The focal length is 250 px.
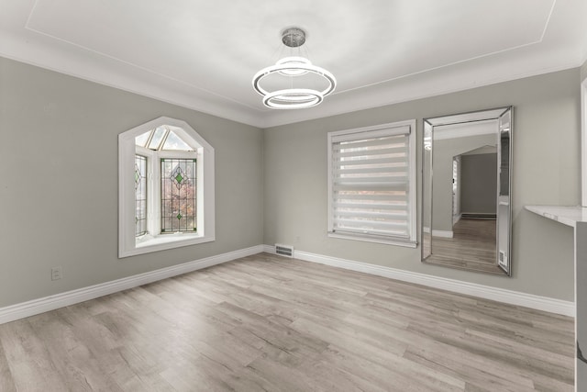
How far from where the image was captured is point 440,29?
2328 mm

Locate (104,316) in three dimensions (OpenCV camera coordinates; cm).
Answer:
(-189, 120, 254)

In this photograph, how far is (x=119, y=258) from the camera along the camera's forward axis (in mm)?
3203

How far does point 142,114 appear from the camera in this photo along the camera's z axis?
341cm

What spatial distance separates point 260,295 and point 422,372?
1.84 meters

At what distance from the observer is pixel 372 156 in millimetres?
3865

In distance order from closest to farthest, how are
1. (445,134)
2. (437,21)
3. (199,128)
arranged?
(437,21)
(445,134)
(199,128)

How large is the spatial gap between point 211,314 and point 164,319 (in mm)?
441

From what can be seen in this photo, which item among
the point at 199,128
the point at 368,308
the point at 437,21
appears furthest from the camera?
the point at 199,128

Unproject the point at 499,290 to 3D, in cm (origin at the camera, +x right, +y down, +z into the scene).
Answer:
(238, 109, 293)

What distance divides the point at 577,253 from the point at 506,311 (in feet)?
6.62

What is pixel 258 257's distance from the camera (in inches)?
188

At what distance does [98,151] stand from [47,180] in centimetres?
57

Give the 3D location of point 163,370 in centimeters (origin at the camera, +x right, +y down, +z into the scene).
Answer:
(-91, 122, 178)

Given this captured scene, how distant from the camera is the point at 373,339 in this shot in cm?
216

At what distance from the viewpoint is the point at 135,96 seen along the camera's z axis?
3.34 m

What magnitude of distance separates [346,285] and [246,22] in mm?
3150

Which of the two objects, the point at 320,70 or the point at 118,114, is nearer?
the point at 320,70

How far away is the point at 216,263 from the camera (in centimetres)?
434

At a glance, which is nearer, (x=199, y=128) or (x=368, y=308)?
(x=368, y=308)

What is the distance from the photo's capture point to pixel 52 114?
8.82 feet

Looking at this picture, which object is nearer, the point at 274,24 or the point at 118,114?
the point at 274,24

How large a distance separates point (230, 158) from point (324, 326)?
10.6ft
